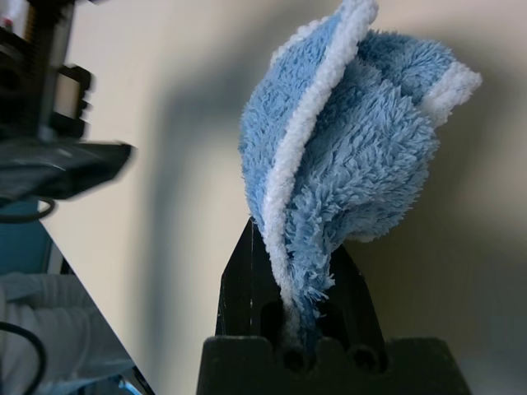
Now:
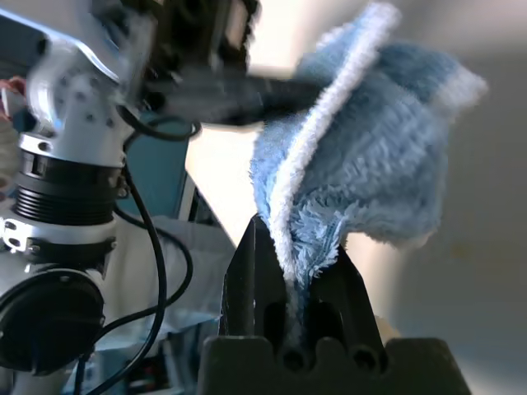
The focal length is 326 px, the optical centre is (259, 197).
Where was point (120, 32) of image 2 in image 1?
out of view
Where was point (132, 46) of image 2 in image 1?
out of view
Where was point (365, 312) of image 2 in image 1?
on the gripper
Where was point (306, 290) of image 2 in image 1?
on the gripper
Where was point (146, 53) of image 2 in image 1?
out of view
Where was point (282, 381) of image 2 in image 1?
on the gripper
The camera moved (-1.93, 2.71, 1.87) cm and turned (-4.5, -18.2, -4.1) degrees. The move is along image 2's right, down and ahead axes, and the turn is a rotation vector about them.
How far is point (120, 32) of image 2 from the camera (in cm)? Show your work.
Same point in image 1: out of view, so can't triangulate
Depth by eye ≈ 14.6 cm
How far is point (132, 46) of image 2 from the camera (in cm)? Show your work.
Same point in image 1: out of view, so can't triangulate
Depth by eye ≈ 13.9 cm
